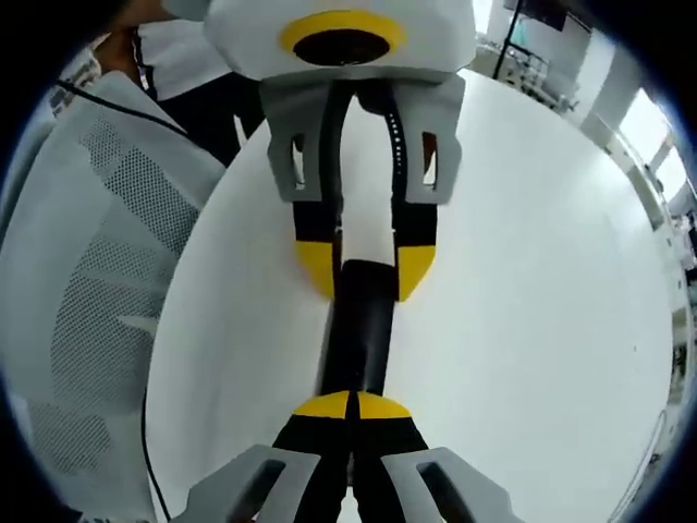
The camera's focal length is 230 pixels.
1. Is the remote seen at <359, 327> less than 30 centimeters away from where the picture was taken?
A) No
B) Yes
B
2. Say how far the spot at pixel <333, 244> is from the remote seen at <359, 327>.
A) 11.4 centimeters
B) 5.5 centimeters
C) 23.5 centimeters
B
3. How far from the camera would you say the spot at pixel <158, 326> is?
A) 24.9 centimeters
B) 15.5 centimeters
B
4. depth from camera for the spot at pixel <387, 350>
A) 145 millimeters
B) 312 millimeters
A
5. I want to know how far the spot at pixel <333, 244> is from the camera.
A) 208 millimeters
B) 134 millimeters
B
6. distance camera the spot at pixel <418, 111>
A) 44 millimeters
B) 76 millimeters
B
